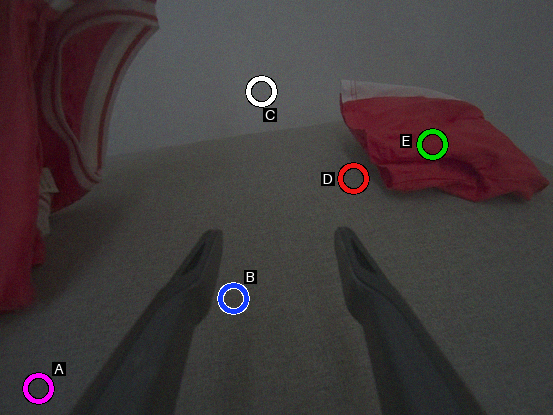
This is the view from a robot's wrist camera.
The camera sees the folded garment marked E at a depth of 23 cm.
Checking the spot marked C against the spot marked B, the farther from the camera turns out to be the spot marked C.
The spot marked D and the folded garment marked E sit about 7 cm from each other.
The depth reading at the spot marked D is 27 cm.
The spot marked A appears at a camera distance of 15 cm.
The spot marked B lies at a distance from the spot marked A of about 11 cm.
